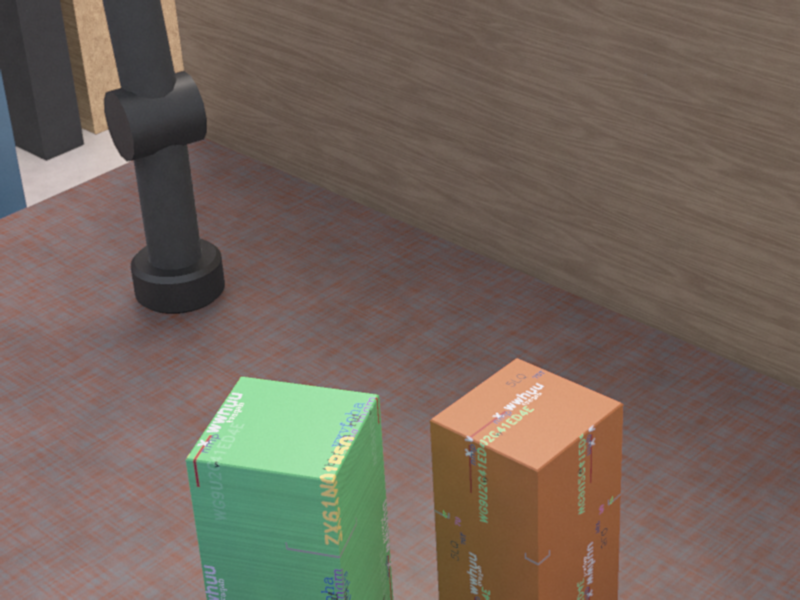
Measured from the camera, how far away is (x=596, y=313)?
1.268 meters

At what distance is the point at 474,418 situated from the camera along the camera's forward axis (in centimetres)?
81.5

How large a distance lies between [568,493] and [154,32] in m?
0.564

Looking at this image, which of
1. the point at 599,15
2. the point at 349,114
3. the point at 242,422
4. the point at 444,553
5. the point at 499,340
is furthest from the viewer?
the point at 349,114

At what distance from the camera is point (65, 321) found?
1.299 m

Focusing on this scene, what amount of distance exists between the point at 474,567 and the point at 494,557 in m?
0.020

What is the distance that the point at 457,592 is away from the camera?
0.866 meters

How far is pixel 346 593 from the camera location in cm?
79.7

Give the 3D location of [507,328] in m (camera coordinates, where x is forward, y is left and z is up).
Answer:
(1.256, -0.084, -0.022)

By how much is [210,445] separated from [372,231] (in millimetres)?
635

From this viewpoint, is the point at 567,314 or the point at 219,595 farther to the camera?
the point at 567,314

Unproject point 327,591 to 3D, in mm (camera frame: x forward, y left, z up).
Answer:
(794, 36, -145)

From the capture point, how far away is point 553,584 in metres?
0.826

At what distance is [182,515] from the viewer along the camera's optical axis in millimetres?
1078

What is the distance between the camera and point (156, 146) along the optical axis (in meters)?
1.226

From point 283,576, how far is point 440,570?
107 mm

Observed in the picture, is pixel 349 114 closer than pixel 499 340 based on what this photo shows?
No

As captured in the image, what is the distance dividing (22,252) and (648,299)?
0.548 m

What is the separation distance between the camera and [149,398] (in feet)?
3.932

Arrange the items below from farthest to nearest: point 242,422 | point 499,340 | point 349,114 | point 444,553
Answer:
point 349,114
point 499,340
point 444,553
point 242,422

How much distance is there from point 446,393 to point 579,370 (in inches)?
4.06

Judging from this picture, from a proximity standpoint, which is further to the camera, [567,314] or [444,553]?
[567,314]

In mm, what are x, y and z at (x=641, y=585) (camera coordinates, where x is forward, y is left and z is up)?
(996, -151, -178)
